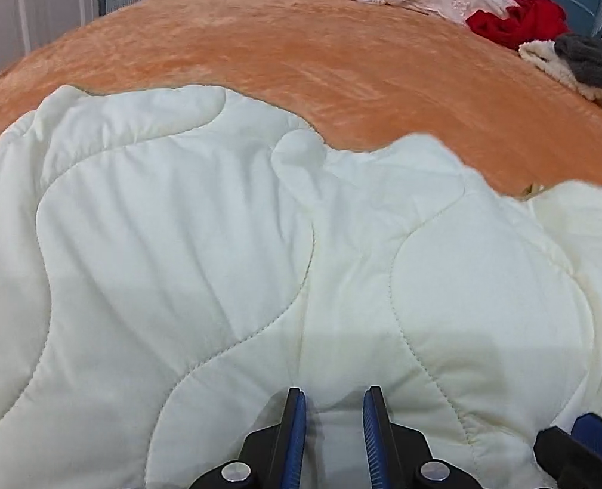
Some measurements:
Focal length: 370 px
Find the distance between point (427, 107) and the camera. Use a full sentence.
In camera coordinates, point (427, 107) has a depth of 364 millimeters.
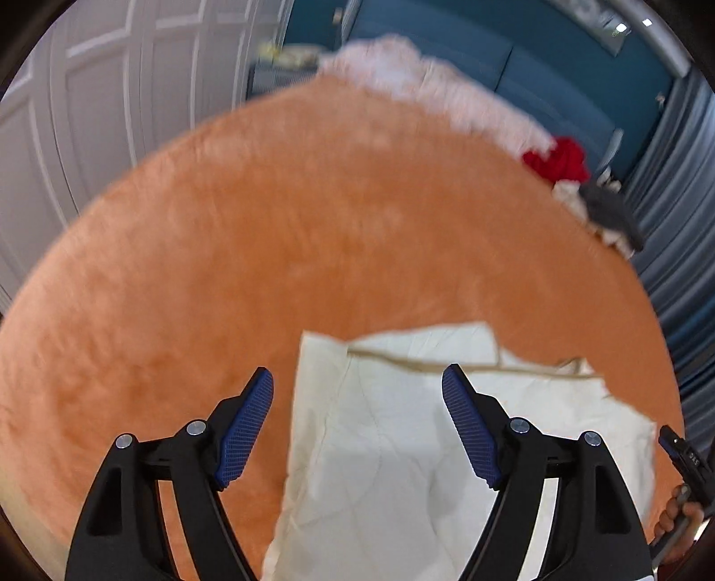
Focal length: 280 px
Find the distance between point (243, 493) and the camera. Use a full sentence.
In camera coordinates, point (243, 493) has a depth of 151 millimeters.
